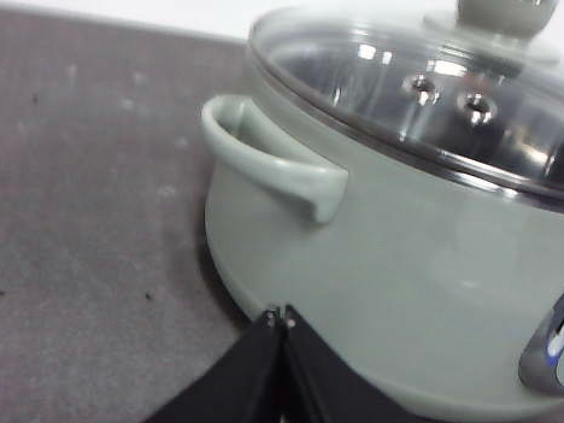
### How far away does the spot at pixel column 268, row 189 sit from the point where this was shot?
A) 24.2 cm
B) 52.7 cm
A

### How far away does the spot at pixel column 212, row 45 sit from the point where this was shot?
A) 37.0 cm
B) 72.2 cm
B

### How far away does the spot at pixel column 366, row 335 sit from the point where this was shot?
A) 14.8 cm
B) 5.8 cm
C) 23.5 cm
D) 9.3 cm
C

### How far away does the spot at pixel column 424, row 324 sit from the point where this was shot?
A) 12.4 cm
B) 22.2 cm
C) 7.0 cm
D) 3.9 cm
B

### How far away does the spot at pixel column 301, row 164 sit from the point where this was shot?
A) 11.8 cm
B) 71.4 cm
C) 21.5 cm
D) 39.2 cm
C

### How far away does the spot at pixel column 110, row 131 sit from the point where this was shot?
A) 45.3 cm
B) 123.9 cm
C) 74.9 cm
A

